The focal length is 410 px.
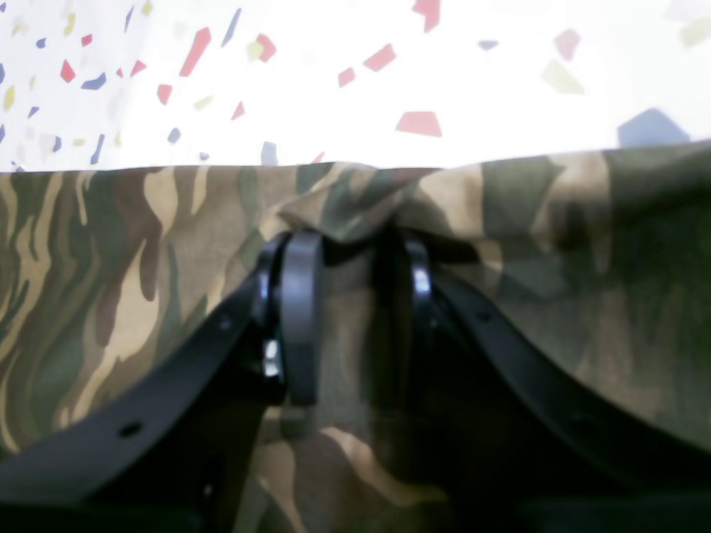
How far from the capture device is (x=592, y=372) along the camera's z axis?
9.0cm

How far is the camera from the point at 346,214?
111 millimetres

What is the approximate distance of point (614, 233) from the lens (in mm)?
91

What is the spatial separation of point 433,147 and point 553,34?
0.04 m

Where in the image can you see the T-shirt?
(61,252)

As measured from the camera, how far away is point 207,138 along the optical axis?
174 mm

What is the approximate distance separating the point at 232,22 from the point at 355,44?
2.52 inches

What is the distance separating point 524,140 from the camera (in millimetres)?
117

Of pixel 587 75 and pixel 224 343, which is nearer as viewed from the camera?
pixel 224 343

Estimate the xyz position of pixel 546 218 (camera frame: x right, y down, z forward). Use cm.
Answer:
(4.4, -1.1, 9.3)

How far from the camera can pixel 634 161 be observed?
8.6 centimetres

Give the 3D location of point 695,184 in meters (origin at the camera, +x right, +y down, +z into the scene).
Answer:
(0.069, -0.017, 0.083)

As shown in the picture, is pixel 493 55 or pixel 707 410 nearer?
pixel 707 410

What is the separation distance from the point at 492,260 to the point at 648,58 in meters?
0.07

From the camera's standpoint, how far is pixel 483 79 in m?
0.12

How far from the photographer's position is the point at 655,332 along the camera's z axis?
0.288ft

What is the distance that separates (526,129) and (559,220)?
3.8cm

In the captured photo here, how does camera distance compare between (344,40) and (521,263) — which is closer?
(521,263)
